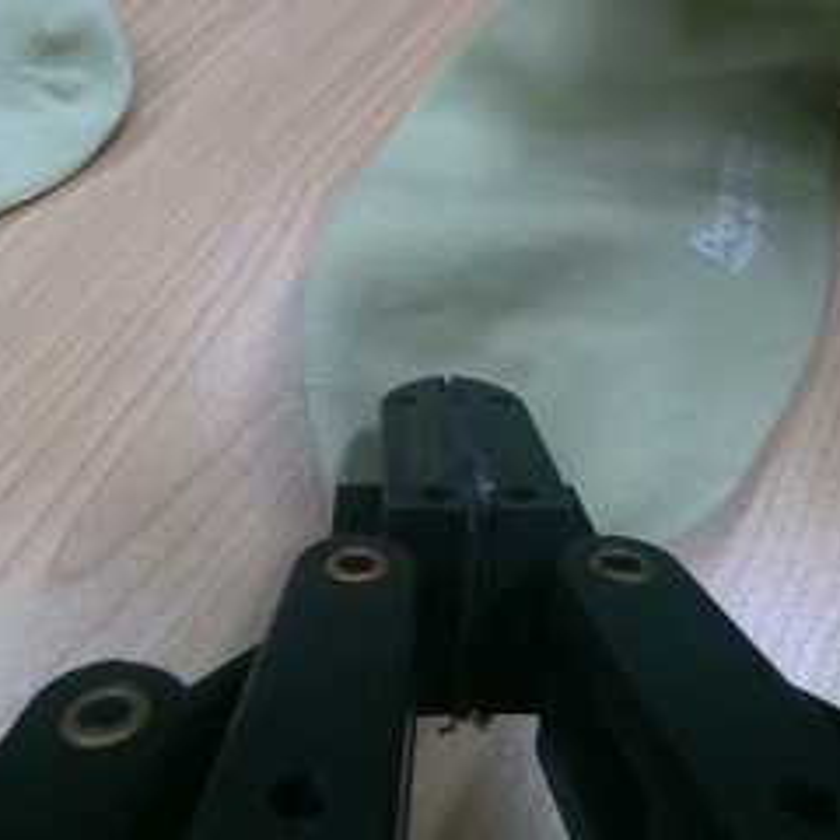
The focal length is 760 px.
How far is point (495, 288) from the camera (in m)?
0.110
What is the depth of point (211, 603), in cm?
10.6
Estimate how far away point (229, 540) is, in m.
0.111
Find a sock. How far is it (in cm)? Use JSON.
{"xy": [579, 250], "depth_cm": 11.4}
